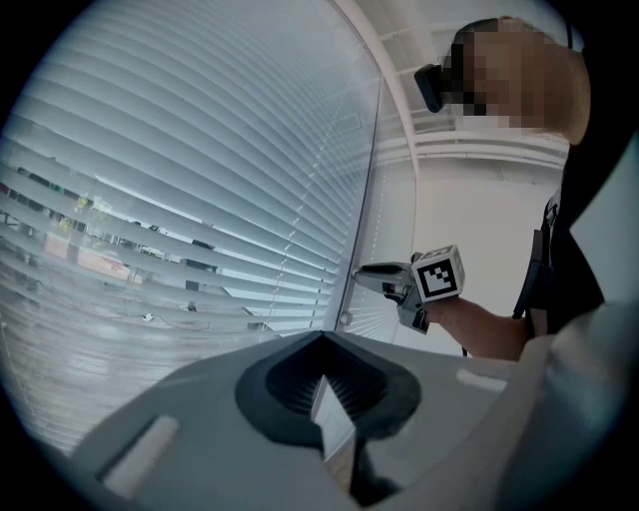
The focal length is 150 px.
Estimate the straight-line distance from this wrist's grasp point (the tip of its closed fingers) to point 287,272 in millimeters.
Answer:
143

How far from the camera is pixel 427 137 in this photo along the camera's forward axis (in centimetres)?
134.5

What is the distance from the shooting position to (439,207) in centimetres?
136.4

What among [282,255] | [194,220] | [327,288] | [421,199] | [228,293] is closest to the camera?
[194,220]

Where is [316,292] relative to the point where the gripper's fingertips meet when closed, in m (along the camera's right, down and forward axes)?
(-0.019, 0.022, 0.185)

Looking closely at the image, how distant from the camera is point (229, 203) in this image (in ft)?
0.509

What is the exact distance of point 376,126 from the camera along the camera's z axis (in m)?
0.466

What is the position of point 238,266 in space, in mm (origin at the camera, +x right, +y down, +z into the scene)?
(-104, 15, 174)

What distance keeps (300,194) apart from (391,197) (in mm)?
574

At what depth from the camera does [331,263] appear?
32.4 cm

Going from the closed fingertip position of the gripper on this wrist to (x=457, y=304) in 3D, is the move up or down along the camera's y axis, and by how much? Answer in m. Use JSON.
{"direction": "down", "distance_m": 0.031}

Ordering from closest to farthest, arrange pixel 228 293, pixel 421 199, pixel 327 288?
pixel 228 293, pixel 327 288, pixel 421 199

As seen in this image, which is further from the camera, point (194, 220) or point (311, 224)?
point (311, 224)

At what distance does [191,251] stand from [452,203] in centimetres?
206.7

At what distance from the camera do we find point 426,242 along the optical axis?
132.4 cm

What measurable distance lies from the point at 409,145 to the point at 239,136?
163.0 cm

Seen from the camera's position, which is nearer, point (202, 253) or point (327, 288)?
point (202, 253)

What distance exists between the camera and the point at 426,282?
0.657 feet

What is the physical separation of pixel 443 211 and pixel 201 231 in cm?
193.2

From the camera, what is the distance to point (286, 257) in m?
0.231

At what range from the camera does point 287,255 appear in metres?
0.233

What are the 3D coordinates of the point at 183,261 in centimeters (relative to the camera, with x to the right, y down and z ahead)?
(-14.3, 0.7, 12.3)

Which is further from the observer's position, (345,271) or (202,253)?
(345,271)

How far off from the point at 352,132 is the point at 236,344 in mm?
532

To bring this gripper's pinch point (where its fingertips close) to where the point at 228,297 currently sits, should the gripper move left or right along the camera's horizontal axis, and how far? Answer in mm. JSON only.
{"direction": "left", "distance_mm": 123}

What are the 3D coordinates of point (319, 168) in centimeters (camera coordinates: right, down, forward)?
(-0.3, -16.7, 26.4)

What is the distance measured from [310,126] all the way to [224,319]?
0.342 m
